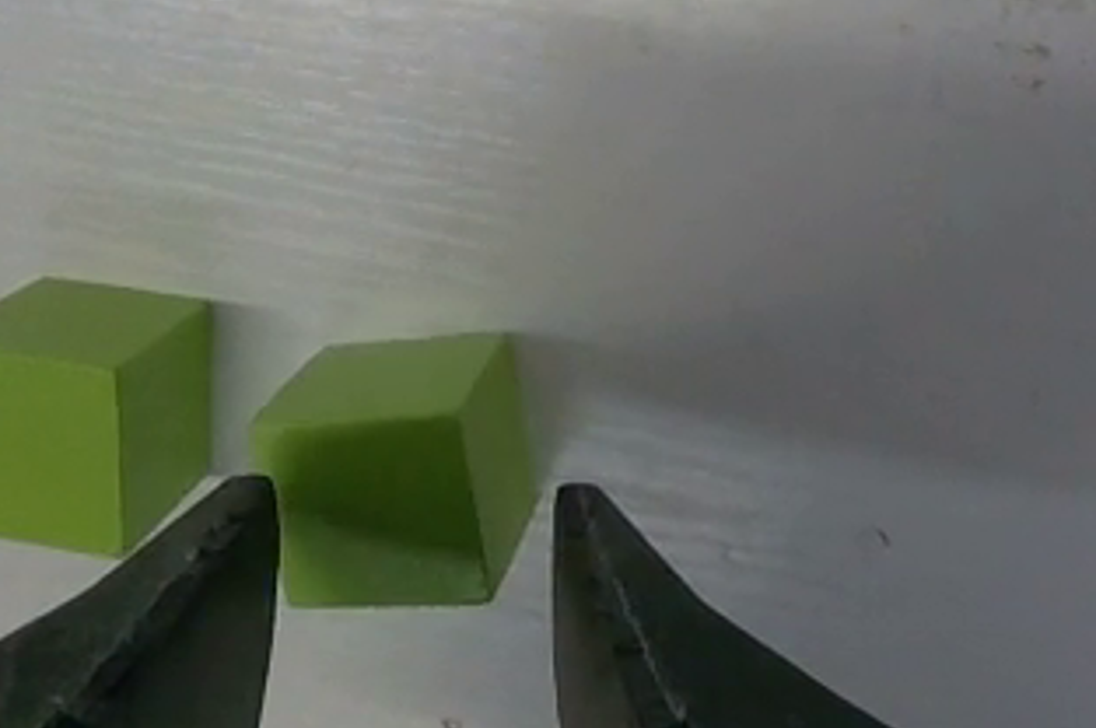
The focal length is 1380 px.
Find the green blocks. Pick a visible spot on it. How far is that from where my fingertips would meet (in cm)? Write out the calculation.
Where the fingertips would meet: at (407, 516), depth ≈ 14.9 cm
Green blocks: at (397, 463), depth ≈ 14.8 cm
Ahead = object depth − fingertip depth = 14.8 − 14.9 = -0.1 cm
Right of the fingertips ≈ -0.1 cm
Down from the fingertips ≈ -0.6 cm
Straight-line distance = √(ahead² + right² + down²) = √((-0.1)² + (-0.1)² + (-0.6)²) = 0.6 cm
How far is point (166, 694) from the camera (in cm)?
9.9
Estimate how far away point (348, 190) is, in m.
0.167
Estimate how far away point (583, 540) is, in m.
0.125
